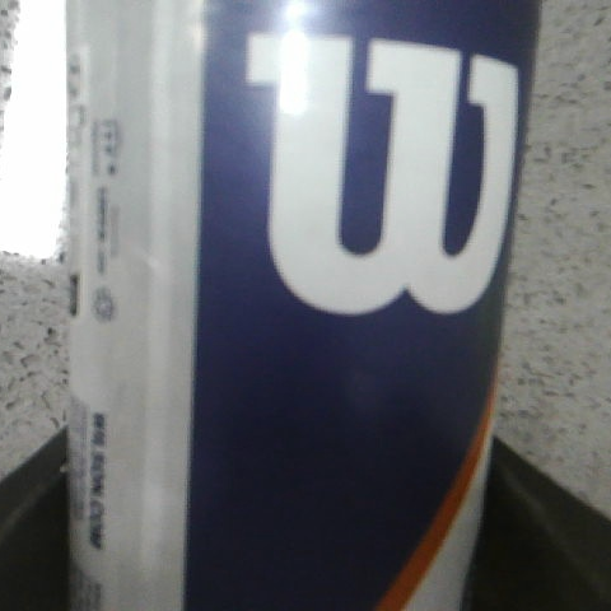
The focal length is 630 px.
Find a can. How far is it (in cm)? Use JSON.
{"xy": [294, 168], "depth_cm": 6.5}
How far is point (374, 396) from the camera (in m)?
0.07
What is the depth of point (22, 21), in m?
0.14
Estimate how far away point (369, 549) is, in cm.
7.4
